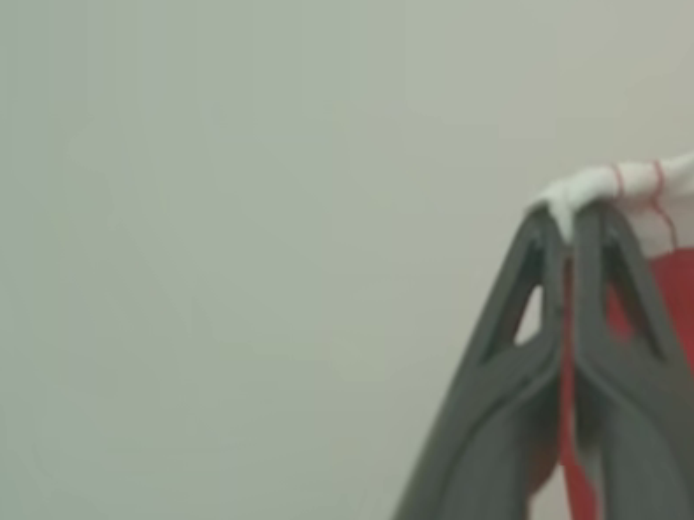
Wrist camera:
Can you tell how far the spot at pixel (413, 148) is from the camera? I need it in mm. 364 millimeters
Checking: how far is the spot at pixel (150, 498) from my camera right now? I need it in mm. 331 millimeters
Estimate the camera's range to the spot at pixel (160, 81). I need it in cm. 33.5 centimeters
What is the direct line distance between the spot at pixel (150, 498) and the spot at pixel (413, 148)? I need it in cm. 16.5 centimeters
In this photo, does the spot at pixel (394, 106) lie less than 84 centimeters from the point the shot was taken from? yes
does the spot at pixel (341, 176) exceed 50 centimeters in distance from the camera no
